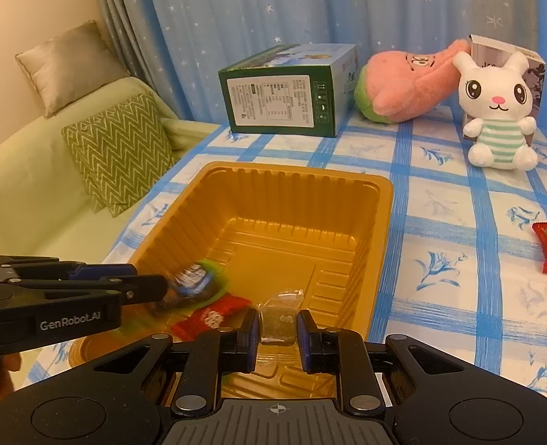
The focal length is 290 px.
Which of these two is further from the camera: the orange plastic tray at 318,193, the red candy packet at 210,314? the orange plastic tray
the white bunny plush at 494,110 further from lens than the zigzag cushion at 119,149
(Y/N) N
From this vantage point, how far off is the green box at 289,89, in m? about 0.454 meters
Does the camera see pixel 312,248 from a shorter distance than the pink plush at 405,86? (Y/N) Y
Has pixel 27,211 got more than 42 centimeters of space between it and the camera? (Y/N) Y
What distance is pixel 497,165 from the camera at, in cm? about 34.9 centimeters
